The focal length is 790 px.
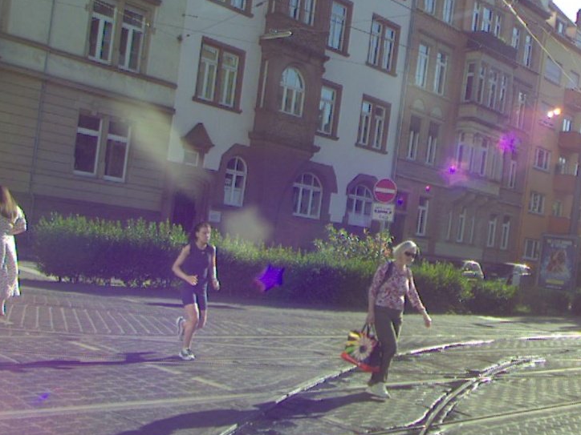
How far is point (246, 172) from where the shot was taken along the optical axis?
1319 inches

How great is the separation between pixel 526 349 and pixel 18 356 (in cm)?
1070

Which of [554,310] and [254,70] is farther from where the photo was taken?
[254,70]

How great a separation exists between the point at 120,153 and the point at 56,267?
1555 cm

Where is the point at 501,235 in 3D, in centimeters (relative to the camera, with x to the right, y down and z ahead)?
(1345, 114, 4945)

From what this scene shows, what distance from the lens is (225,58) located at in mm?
32759

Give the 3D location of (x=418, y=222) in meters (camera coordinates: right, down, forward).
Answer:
(6.99, 0.25, 42.75)

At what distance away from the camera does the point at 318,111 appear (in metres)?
36.1

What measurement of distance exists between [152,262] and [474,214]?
31920 millimetres

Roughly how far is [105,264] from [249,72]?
17329 millimetres

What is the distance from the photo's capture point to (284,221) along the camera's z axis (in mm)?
34999

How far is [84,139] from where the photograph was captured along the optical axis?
112ft

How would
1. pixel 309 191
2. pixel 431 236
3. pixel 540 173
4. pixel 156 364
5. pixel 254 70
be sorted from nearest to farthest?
pixel 156 364, pixel 254 70, pixel 309 191, pixel 431 236, pixel 540 173

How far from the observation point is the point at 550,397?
1041 cm

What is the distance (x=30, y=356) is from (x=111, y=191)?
800 inches

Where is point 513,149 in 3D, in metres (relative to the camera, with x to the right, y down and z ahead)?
(13.99, -4.10, 49.04)

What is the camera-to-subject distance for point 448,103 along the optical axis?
43.4 meters

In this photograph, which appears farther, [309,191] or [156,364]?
[309,191]

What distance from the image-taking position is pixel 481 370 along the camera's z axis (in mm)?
12217

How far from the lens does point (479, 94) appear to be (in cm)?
4795

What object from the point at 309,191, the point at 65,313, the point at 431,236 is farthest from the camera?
the point at 431,236

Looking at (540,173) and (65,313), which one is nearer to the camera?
(65,313)

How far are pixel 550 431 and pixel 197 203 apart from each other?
24.6 m
